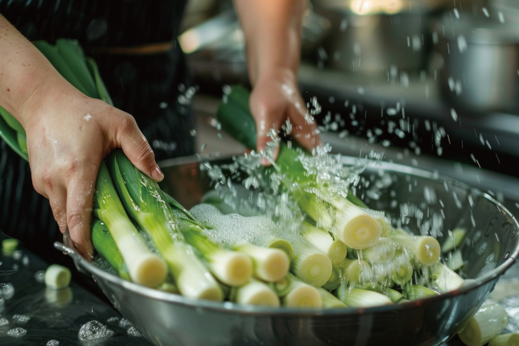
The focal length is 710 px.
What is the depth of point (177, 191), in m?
0.838
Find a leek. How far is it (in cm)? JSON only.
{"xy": [161, 229], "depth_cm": 62.6}
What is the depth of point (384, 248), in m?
0.690
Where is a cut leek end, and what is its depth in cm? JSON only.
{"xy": [364, 299], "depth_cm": 63.9}
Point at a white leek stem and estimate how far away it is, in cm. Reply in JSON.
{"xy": [266, 261], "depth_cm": 58.0}
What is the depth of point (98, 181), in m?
0.675
